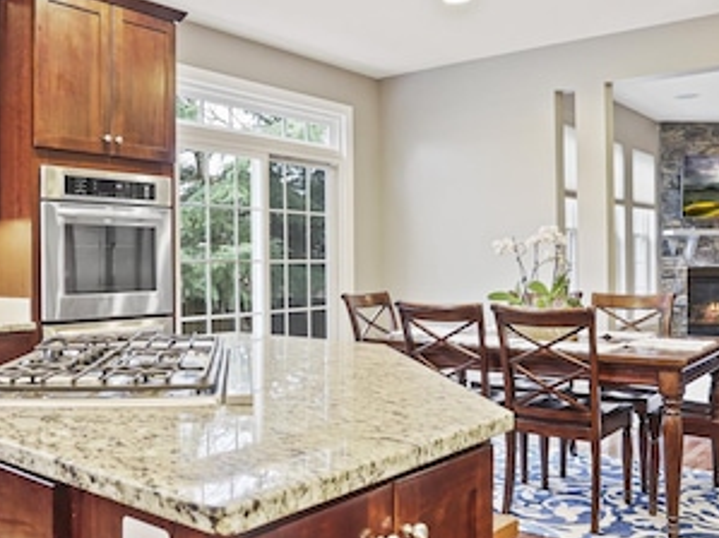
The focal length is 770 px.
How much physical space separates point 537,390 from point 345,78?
121 inches

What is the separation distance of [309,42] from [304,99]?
43 centimetres

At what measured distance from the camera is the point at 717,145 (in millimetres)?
9159

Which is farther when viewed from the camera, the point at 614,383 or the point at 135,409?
the point at 614,383

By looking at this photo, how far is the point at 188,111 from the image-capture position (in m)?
4.57

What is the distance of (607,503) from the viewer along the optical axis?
3.83 metres

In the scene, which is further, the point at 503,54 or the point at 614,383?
the point at 503,54

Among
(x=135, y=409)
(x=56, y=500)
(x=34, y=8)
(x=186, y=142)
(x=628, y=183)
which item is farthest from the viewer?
(x=628, y=183)

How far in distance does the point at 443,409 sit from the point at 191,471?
1.77ft

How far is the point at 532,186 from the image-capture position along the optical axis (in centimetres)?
547

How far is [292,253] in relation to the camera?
17.7 feet

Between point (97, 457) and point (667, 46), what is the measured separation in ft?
16.0

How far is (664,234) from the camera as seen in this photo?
9.18m

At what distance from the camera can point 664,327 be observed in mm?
4445

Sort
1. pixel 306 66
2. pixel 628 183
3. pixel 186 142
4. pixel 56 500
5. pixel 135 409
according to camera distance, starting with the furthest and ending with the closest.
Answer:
pixel 628 183 → pixel 306 66 → pixel 186 142 → pixel 135 409 → pixel 56 500

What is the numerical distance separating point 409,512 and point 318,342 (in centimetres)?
143

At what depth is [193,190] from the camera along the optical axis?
15.1 feet

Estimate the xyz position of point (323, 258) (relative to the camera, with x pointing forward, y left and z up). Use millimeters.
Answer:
(5717, 288, 76)

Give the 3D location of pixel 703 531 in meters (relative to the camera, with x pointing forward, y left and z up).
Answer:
(3.42, -1.44, -1.12)

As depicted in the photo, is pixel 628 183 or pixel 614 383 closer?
pixel 614 383

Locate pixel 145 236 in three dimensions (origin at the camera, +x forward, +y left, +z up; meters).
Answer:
(3.61, 1.04, 0.16)

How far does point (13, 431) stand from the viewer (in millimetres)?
1071

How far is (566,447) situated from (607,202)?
1.73 m
